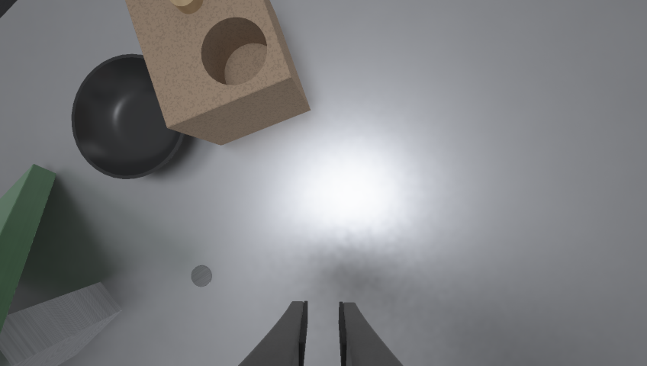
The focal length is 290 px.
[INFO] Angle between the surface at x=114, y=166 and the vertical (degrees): 34
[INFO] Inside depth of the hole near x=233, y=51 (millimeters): 34
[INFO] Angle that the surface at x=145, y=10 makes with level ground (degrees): 0
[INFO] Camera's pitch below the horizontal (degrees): 83
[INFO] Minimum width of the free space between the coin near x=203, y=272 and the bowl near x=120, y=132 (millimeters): 92
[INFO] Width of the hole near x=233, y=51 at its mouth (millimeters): 45
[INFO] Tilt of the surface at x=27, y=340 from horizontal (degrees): 90
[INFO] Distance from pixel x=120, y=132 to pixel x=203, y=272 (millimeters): 155
